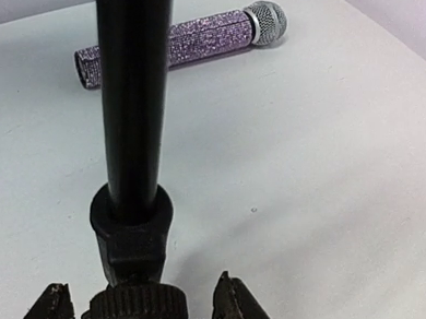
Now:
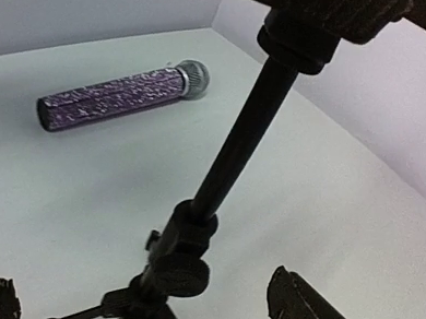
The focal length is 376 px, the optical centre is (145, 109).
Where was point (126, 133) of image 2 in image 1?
[180, 89]
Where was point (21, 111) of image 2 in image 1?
[59, 69]
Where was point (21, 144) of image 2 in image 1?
[54, 105]
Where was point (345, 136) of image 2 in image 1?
out of view
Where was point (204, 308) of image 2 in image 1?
hidden
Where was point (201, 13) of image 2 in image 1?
out of view
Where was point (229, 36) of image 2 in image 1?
out of view
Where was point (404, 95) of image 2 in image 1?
out of view
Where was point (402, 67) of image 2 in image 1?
out of view
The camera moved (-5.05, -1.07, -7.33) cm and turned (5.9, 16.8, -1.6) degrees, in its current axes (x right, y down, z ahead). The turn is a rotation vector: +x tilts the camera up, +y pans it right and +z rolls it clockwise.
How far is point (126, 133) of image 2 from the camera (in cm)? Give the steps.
Same point in image 1: (180, 89)
Lens distortion: small
Without the rotation = (180, 89) rotated by (-5.9, -16.8, 1.6) degrees = (69, 127)
Shift in x = 69 - 126 = -57 px
Pixels from centre = 69 - 145 = -76 px
Depth = (focal length × move right - pixels from centre × move ahead) / shift = (376 × (-5.05) - (-76) × (-7.33)) / (-57) = (-1898.8 - 557.08) / (-57) = -2455.88 / (-57) = 43.1 cm
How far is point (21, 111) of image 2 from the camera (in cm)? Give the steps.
Same point in image 1: (59, 69)
Lens distortion: too large to triangulate
Depth by eye ≈ 41.4 cm
